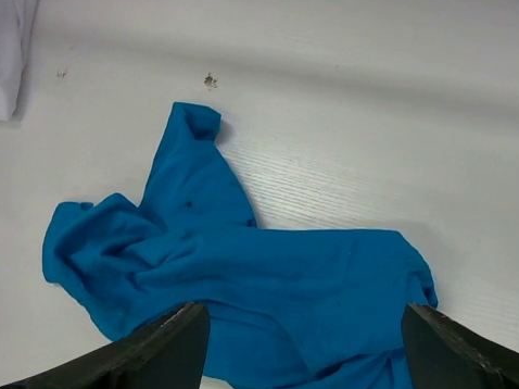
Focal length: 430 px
the cloth at pixel x=305, y=303 observed depth: 342mm
